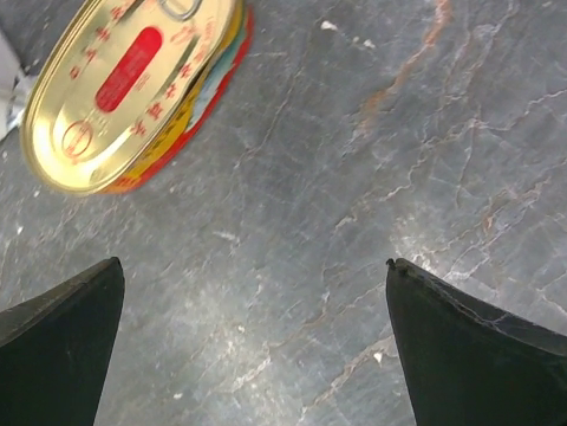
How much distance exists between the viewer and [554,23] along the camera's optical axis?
0.24 m

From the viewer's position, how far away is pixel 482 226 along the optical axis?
9.93 inches

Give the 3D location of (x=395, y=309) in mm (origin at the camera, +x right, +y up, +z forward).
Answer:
(35, -30, 144)

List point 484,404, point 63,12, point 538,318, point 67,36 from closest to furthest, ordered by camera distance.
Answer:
1. point 484,404
2. point 67,36
3. point 538,318
4. point 63,12

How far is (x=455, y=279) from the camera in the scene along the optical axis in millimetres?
255

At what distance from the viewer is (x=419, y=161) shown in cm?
25.5

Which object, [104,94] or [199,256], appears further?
[199,256]

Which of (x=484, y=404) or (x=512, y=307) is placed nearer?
(x=484, y=404)

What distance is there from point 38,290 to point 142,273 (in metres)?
0.07

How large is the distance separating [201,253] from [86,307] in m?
0.16

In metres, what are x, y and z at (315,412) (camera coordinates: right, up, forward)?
(0.019, -0.117, 0.268)

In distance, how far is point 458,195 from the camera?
25.3cm

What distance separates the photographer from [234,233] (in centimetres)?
26.8

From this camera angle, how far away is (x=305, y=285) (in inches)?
10.43

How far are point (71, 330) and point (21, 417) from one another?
25 mm

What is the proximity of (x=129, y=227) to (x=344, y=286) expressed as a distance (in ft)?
0.44

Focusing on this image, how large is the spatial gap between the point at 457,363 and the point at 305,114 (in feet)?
0.61

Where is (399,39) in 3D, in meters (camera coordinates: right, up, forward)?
(0.062, 0.093, 0.253)

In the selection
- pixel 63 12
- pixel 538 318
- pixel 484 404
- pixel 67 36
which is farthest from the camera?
pixel 63 12

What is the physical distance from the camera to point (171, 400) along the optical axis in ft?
0.91

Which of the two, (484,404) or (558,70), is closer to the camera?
(484,404)

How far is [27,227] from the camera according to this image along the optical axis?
28.4 cm

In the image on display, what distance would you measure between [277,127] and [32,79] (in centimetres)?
14.8
